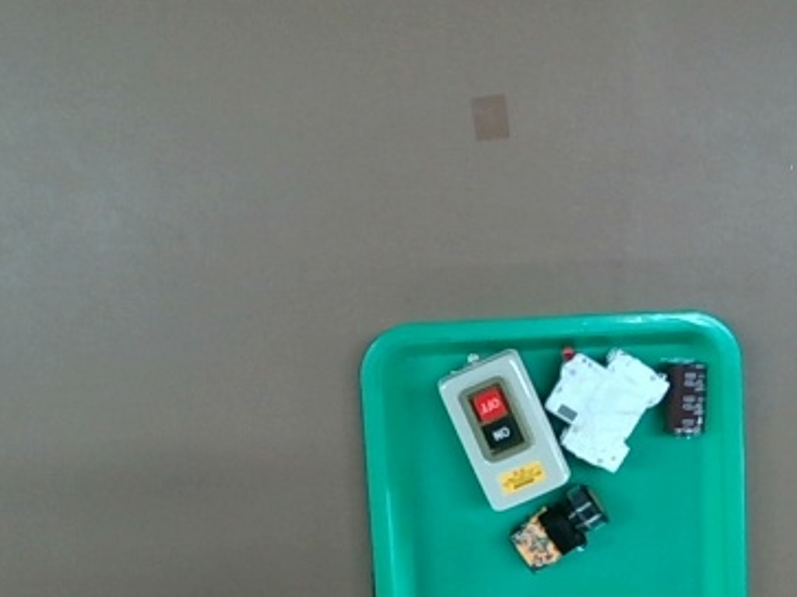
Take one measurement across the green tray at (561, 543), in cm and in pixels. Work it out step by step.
Physical span ≈ 26.4 cm
Edge pixels: (375, 553), (743, 534)
Apparent span = sqrt((743 - 375)^2 + (553 - 534)^2) = 368 px
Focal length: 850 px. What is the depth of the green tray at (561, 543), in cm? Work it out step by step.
Depth = focal length * physical span / apparent span = 850 * 26.4 / 368 = 61.0 cm
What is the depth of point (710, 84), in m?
0.590
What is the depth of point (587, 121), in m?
0.592
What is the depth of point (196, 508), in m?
0.623
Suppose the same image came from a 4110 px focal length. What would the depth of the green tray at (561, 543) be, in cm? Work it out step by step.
Depth = focal length * physical span / apparent span = 4110 * 26.4 / 368 = 294.8 cm
